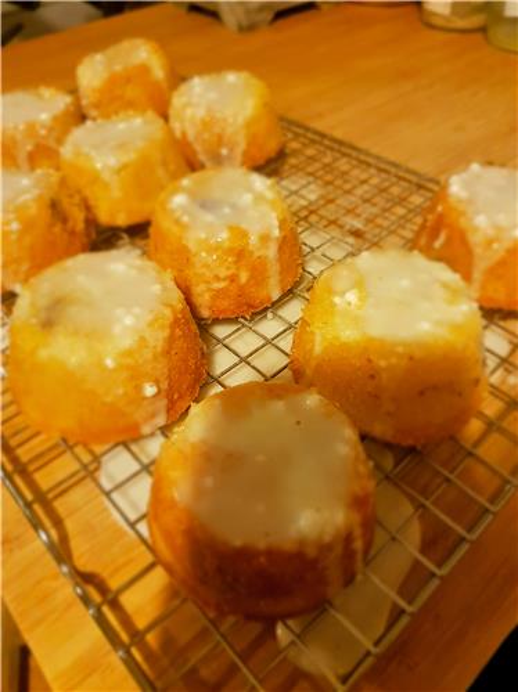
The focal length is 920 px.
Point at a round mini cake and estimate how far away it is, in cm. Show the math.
Position in the image: (262, 501)
Endpoints: (234, 612), (290, 385)
Span in pixels = √((290 − 234)² + (612 − 385)²) = 234 px
Actual span ≈ 7.0 cm
Depth = focal length × actual span / span in pixels = 920 × 7.0 / 234 = 27.5 cm
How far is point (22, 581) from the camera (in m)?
0.317
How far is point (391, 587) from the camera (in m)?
0.302
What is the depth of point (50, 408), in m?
0.333
